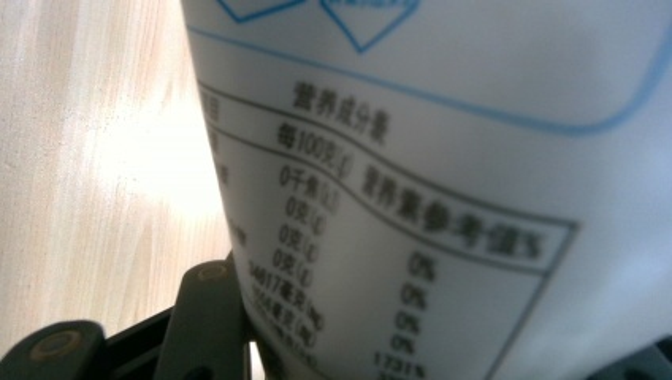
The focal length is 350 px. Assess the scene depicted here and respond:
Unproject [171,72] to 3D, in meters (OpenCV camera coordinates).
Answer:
(-0.104, -0.075, 0.217)

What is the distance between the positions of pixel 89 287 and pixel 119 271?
0.021 meters

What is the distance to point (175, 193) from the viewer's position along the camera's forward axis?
23.9 cm

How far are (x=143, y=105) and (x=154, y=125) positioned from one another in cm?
1.6

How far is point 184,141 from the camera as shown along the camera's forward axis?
24.3 centimetres

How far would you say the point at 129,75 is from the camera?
0.589 feet

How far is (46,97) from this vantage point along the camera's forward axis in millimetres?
135

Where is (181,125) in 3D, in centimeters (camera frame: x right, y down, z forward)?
(-10.6, -4.4, 23.6)

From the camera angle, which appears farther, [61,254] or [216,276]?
[61,254]

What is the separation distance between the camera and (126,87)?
17.9 cm

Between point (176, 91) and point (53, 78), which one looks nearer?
point (53, 78)

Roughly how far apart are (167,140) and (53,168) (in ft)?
0.279

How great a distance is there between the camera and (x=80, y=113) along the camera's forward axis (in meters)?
0.152

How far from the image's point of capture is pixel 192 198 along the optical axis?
0.872ft

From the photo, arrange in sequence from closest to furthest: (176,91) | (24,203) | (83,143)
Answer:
1. (24,203)
2. (83,143)
3. (176,91)

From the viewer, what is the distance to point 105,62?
0.534 feet

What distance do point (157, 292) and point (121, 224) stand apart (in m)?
0.066
